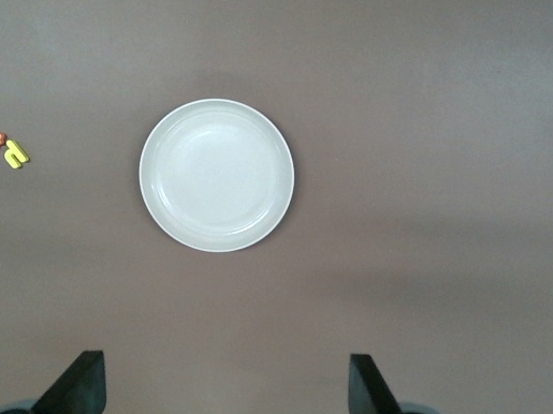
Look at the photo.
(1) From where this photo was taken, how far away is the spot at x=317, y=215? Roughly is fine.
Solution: 57 cm
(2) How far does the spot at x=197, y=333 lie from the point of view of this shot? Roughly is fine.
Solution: 60 cm
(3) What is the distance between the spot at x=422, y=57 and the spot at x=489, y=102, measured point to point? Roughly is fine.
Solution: 10 cm
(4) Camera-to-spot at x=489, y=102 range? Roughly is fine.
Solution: 54 cm
